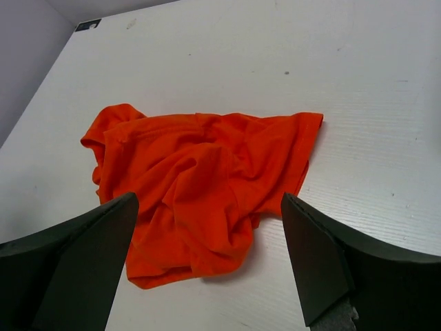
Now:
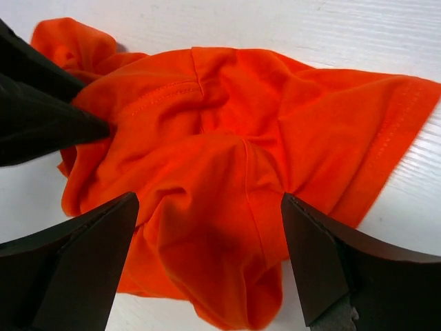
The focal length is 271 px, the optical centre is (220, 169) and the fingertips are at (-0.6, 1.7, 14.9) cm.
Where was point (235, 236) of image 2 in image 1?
[220, 201]
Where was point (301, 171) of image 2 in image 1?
[258, 164]
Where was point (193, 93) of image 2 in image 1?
[197, 131]
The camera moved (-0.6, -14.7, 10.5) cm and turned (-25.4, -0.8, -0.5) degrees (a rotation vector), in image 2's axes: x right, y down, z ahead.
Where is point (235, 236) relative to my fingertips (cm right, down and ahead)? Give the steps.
Same point in image 1: (220, 201)
Lens distortion: small
Corrected for the turn = (220, 201) rotated by (25.4, 0.8, 0.5) degrees = (224, 77)
Parallax in y = 77 - 236 = -159 px
Pixels from centre = 77 - 169 = -92 px
Depth = (focal length × move down - pixels from centre × move ahead) / parallax = (271 × (-14.7) - (-92) × 10.5) / (-159) = (-3983.7 - (-966)) / (-159) = -3017.7 / (-159) = 19.0 cm
Right of the camera = (x - centre x) × depth / focal length = (235 - 220) × 19.0 / 271 = 1.1 cm
Down from the camera = (y - centre y) × depth / focal length = (236 - 169) × 19.0 / 271 = 4.7 cm
From the fingertips = (right, down, depth) - fingertips = (1.1, 4.7, 19.0) - (-0.6, 1.7, 14.9) = (1.7, 3.0, 4.1) cm
Would the fingertips close on that exact spot? no
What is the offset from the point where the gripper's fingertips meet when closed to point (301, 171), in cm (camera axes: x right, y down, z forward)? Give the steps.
Same point in image 1: (258, 164)
Lens distortion: small
Corrected for the turn = (258, 164) rotated by (25.4, 0.8, 0.5) degrees = (267, 34)
Parallax in y = 34 - 171 = -137 px
Pixels from centre = 34 - 169 = -135 px
Depth = (focal length × move down - pixels from centre × move ahead) / parallax = (271 × (-14.7) - (-135) × 10.5) / (-137) = (-3983.7 - (-1417.5)) / (-137) = -2566.2 / (-137) = 18.7 cm
Right of the camera = (x - centre x) × depth / focal length = (301 - 220) × 18.7 / 271 = 5.6 cm
Down from the camera = (y - centre y) × depth / focal length = (171 - 169) × 18.7 / 271 = 0.1 cm
From the fingertips = (right, down, depth) - fingertips = (5.6, 0.1, 18.7) - (-0.6, 1.7, 14.9) = (6.2, -1.6, 3.8) cm
Would the fingertips close on that exact spot? no
